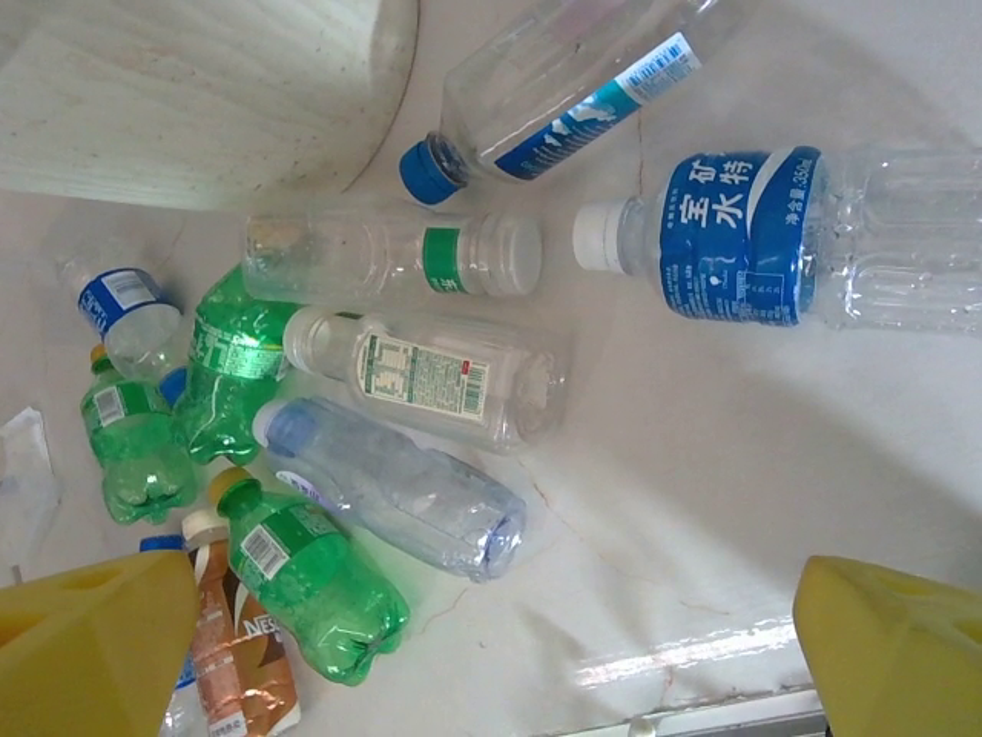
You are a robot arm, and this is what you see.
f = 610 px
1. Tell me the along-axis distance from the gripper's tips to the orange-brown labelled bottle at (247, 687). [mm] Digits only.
180
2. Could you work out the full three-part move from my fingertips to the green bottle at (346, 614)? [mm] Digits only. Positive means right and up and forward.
-81, -198, +165
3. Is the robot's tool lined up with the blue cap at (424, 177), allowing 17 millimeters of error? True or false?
False.
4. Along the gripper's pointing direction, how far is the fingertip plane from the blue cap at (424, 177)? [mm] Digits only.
237
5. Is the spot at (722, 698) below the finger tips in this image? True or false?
True.
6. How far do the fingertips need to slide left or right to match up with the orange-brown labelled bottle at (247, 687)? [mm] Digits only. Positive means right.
-157
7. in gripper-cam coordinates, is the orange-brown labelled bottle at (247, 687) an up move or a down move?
down
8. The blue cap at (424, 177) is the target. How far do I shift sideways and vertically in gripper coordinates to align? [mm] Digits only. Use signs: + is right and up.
-35, +23
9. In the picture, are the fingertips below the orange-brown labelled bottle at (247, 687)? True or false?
False.
